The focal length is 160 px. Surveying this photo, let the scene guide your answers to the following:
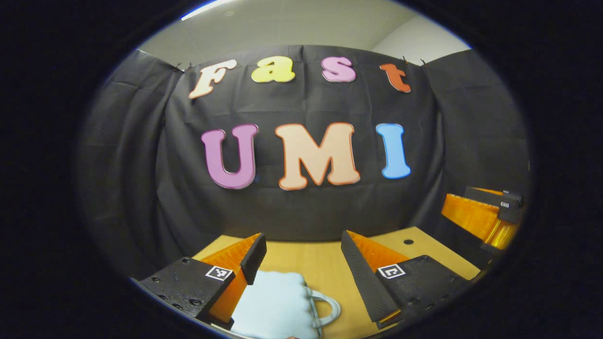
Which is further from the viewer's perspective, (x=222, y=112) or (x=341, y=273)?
(x=222, y=112)

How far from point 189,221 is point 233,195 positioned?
40.5cm

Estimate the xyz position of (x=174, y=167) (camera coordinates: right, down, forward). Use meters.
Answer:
(-0.703, -0.016, 0.628)

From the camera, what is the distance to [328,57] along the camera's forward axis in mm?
605

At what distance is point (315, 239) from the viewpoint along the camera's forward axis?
65.2 cm

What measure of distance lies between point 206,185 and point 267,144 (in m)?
0.38

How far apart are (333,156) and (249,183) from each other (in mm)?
375

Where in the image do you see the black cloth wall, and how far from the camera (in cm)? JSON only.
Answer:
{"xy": [303, 140], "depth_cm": 60.8}

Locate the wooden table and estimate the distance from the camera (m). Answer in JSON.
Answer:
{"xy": [303, 264], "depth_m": 0.468}

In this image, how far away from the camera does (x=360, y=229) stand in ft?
2.11

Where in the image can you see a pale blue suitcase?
(276, 304)

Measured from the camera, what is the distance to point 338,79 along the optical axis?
62.0 centimetres

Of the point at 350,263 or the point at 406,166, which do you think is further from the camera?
the point at 406,166

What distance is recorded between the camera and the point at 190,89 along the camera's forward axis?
1.984ft

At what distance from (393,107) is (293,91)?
0.51m

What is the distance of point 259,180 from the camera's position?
0.62m

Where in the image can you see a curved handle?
[327,307]

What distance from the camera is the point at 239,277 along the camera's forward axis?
0.214 ft

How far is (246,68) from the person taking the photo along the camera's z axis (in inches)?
23.86

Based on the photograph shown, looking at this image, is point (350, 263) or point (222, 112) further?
point (222, 112)

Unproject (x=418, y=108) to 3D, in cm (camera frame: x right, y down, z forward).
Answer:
(66.3, -40.0, 61.4)
